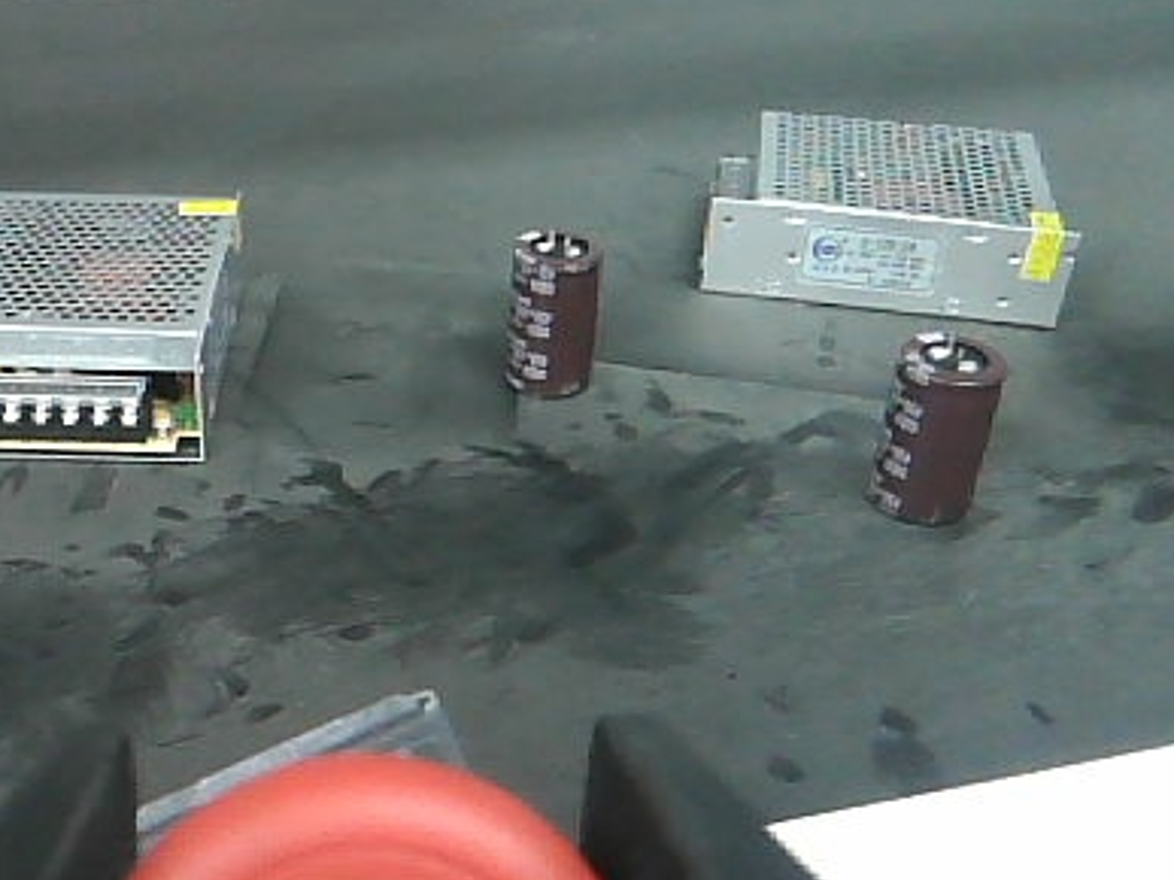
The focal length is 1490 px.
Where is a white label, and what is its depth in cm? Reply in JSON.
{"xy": [841, 256], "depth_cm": 56.4}
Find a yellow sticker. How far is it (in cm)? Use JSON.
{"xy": [1045, 250], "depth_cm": 54.4}
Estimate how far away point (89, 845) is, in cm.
9.6
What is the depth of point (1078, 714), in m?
0.39
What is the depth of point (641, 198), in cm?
66.1
